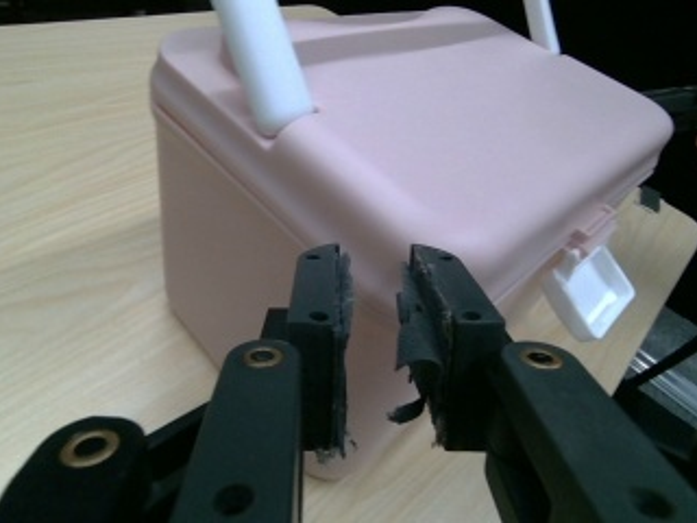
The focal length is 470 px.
depth order pixel 51,426 vs pixel 332,221 - farther - Pixel 51,426.
measured distance pixel 51,426 to pixel 129,38 - 0.435 metres.
pixel 129,38 minus pixel 480,360 depth - 0.419 metres.
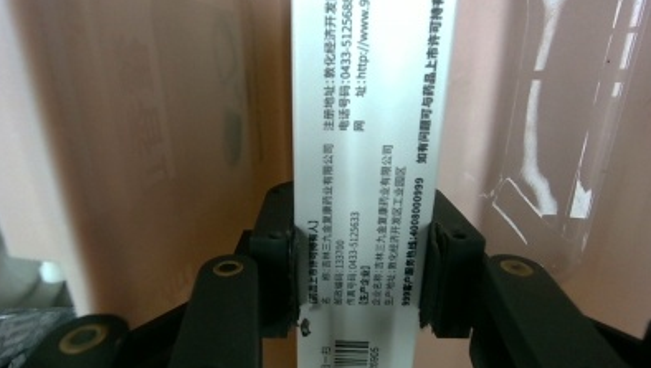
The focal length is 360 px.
depth order pixel 271,170 vs pixel 248,278 - farther - Pixel 271,170.
measured distance pixel 555,96 to pixel 617,17 - 0.034 metres.
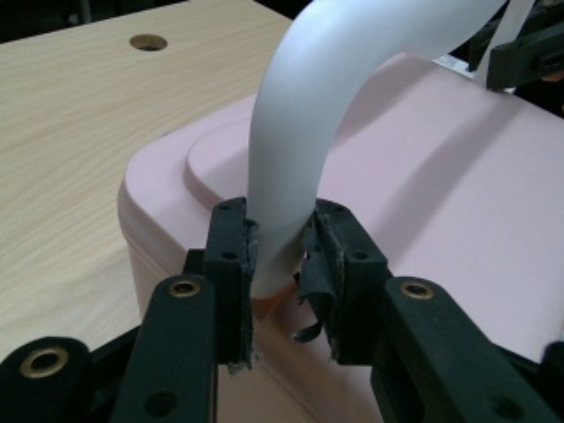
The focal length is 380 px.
depth order pixel 59,304 vs pixel 133,376 - farther - Pixel 59,304.
measured distance pixel 90,134 to pixel 240,228 - 0.330 metres.
